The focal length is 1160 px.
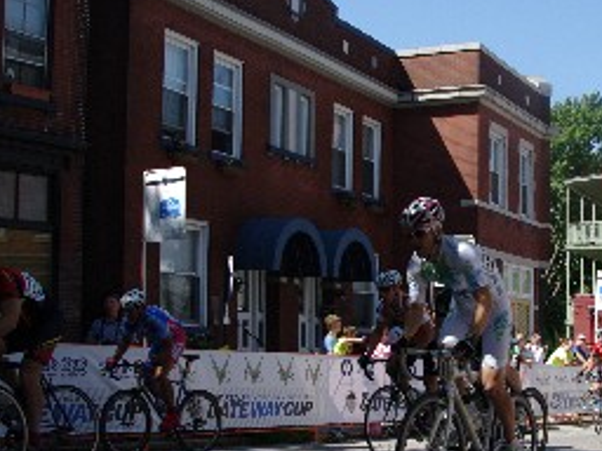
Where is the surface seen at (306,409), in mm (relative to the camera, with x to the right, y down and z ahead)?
(80, 2647, 16720)

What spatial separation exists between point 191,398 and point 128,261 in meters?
7.60

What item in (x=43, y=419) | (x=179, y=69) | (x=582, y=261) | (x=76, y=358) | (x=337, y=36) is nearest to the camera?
(x=43, y=419)

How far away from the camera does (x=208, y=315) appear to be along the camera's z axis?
2275cm

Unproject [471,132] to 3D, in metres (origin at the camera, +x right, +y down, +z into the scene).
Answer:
(4.49, -2.46, 30.68)

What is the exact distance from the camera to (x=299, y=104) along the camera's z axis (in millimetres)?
26834

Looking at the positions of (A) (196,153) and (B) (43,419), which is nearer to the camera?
(B) (43,419)

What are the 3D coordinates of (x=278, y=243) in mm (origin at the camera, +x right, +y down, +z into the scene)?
(-422, 352, 23138)

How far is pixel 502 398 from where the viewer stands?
26.1ft

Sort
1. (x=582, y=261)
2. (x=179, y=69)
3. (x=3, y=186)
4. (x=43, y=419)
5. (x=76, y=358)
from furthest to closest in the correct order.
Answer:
(x=582, y=261) > (x=179, y=69) > (x=3, y=186) > (x=76, y=358) > (x=43, y=419)

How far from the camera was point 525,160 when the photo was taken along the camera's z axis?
114 ft

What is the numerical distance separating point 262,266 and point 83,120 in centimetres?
441

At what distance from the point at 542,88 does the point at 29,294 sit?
2832 cm

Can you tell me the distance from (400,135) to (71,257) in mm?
12901

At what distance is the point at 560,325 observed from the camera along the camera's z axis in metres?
65.0

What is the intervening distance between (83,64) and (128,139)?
1.46m

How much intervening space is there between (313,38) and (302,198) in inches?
146

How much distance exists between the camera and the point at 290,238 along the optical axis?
23.7 m

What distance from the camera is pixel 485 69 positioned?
31.4 m

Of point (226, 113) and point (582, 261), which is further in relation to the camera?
point (582, 261)

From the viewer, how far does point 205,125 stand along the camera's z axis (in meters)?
23.4

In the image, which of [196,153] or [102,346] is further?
[196,153]

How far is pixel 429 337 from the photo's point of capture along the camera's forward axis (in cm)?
861
